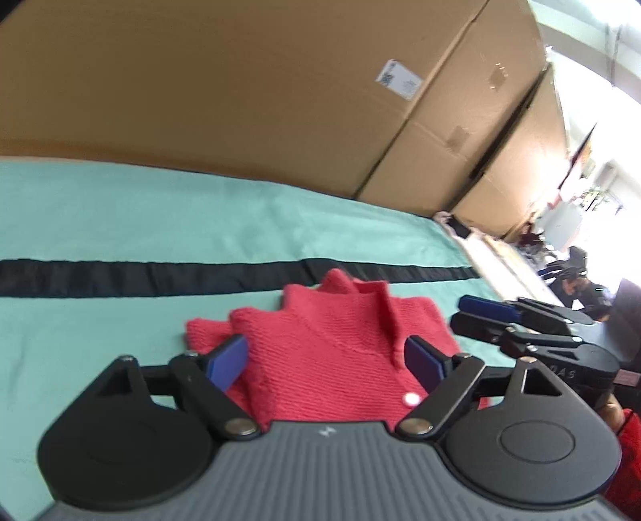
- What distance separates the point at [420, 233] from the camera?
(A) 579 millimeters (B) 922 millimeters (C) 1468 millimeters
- A
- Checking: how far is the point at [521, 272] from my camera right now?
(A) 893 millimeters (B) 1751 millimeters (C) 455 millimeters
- A
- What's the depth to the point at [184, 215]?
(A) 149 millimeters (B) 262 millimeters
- B
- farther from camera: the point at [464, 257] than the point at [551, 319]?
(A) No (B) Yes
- B
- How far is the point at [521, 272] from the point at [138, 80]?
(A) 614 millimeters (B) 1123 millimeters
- B
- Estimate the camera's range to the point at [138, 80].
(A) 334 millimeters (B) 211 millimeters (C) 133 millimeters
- B
